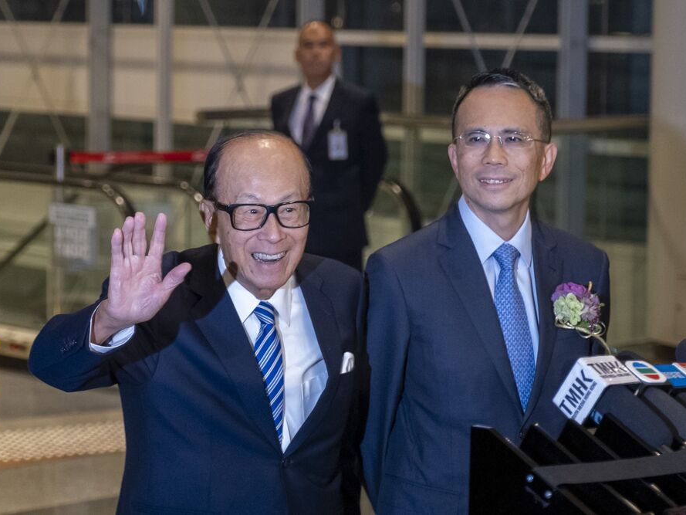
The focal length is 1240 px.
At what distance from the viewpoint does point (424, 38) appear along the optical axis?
35.1ft

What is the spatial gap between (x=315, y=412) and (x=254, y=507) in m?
0.20

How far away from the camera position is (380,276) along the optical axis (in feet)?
7.99

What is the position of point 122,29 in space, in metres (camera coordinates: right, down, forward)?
(-2.22, -2.29, 12.41)

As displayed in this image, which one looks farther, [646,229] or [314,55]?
[646,229]

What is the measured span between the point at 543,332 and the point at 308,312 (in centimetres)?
45

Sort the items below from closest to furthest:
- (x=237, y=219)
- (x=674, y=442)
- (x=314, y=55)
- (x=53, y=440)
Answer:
(x=674, y=442), (x=237, y=219), (x=53, y=440), (x=314, y=55)

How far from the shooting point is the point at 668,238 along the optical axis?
6.95 meters

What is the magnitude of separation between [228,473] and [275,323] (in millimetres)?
289

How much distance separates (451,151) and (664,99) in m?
4.68

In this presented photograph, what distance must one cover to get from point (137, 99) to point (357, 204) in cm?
693

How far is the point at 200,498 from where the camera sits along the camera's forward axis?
7.23 feet

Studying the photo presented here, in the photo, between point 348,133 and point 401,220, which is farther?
point 401,220

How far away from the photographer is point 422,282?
95.1 inches

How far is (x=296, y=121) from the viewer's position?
20.2 feet

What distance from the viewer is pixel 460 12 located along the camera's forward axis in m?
10.5

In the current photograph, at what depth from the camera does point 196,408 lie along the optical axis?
2184 mm

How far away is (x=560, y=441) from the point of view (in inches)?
76.4

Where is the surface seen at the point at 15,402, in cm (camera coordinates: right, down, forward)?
(-124, 55, 469)

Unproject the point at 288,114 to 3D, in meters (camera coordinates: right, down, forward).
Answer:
(-0.27, -0.72, 6.22)

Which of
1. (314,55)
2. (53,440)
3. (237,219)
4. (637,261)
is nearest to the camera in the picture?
(237,219)

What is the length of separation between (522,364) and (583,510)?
2.29 feet
